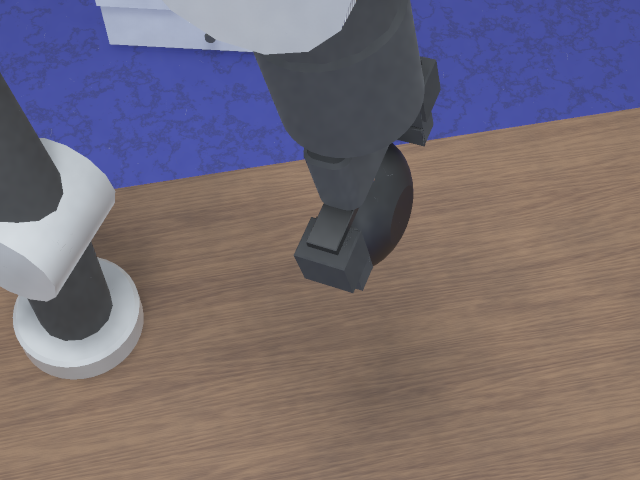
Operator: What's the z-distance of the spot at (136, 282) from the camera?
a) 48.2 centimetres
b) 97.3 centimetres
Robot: b
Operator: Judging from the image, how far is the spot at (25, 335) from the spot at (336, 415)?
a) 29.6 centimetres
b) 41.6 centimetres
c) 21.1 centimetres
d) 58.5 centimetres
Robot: a
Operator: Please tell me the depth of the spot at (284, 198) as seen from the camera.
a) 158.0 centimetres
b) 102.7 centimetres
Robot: b
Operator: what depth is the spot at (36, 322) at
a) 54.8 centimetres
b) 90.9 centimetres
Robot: b
